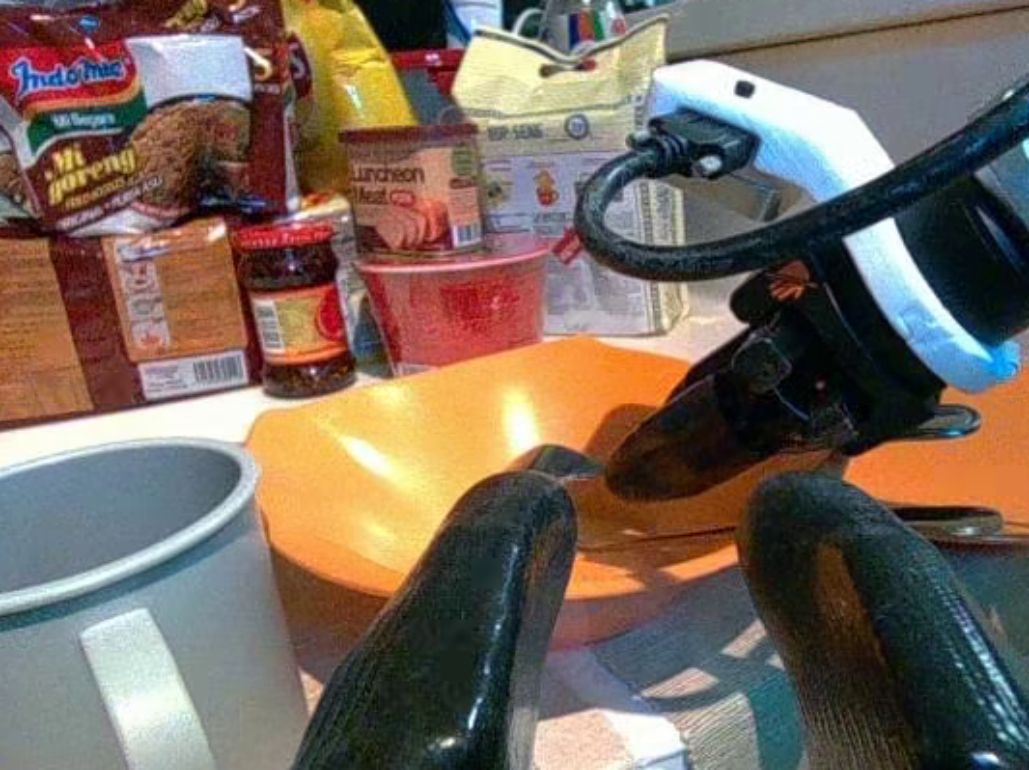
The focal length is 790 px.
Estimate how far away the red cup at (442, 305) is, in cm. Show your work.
True span ≈ 10.9 cm
Edges: (376, 317), (543, 287)
Span in the image = √((543 - 376)² + (317 - 287)²) = 170 px
Depth = focal length × true span / span in the image = 790 × 10.9 / 170 = 50.7 cm
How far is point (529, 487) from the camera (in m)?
0.092
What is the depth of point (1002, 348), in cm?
18.7
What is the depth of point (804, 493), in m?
0.092
